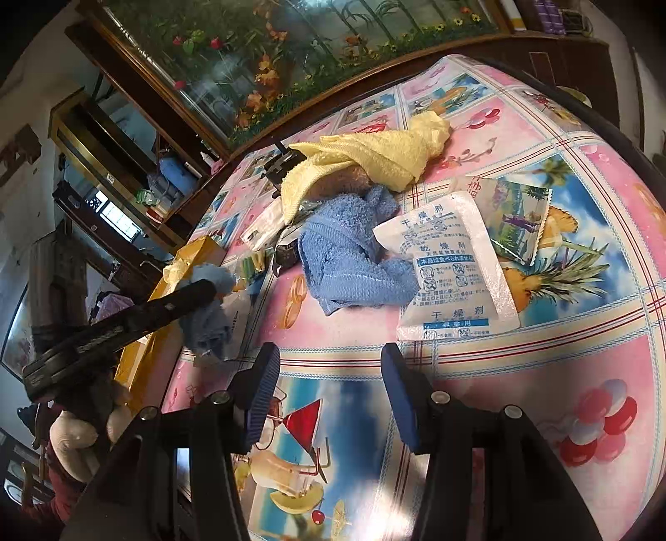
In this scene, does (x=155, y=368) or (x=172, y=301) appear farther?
(x=155, y=368)

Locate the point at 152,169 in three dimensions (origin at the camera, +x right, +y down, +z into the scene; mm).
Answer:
(-1424, -898, 1544)

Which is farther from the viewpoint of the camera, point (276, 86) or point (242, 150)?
point (242, 150)

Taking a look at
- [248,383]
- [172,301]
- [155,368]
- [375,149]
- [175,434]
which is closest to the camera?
[175,434]

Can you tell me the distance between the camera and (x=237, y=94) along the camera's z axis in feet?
3.564

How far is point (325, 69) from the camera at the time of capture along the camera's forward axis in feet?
3.152

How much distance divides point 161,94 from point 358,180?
5.637 feet

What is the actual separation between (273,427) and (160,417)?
0.103 metres

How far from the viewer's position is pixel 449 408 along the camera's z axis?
6.9 cm

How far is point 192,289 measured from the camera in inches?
6.72

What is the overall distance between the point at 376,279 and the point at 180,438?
0.114 meters

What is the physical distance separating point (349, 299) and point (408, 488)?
108 millimetres

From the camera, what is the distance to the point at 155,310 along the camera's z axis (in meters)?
0.143

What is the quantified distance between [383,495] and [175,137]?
1.916 metres

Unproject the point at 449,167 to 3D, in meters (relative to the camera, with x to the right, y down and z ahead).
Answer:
(0.108, -0.104, 0.198)

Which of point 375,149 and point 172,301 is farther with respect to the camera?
point 375,149

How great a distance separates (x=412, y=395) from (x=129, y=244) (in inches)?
162.54

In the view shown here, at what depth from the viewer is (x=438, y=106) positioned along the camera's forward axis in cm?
27.3

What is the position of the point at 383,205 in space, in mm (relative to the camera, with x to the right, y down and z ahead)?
(42, -60, 194)

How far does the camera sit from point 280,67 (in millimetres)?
951

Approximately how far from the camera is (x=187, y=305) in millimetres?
166

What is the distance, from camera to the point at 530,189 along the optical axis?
0.407ft

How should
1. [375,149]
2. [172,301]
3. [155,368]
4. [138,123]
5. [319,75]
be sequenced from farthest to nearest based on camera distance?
[138,123] → [319,75] → [155,368] → [375,149] → [172,301]
